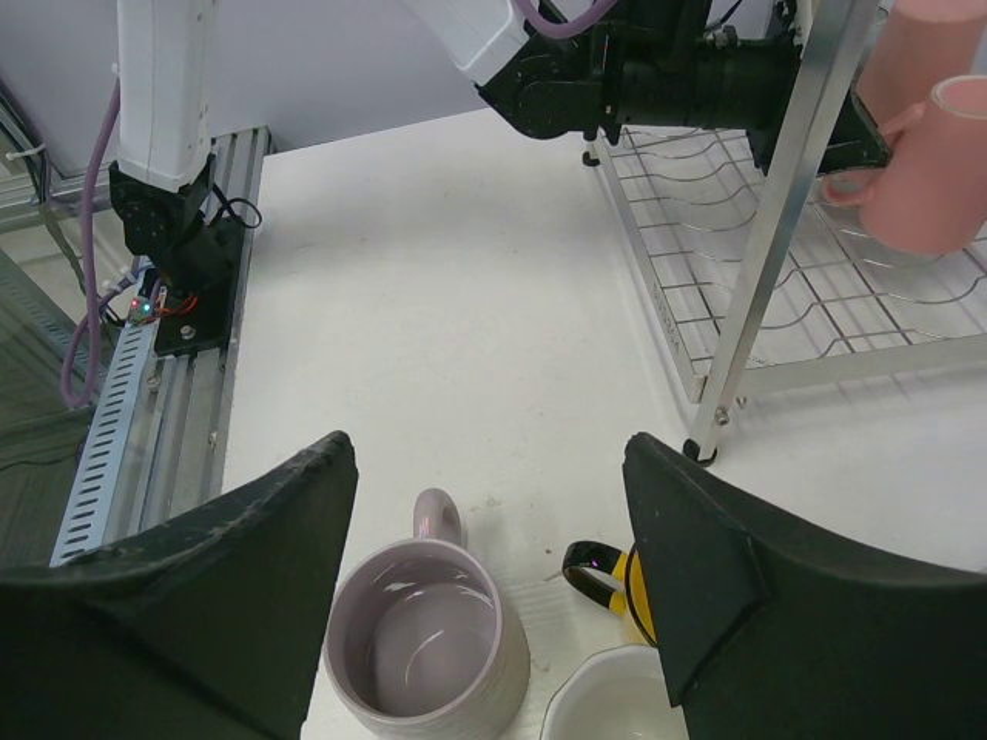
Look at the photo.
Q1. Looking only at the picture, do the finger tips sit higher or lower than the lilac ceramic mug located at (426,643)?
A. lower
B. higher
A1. B. higher

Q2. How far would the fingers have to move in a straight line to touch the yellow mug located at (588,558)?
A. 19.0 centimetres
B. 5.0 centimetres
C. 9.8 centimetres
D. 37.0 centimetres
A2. A. 19.0 centimetres

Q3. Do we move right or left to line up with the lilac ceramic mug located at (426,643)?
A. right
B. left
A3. B. left

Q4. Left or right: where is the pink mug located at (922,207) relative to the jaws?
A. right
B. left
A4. A. right

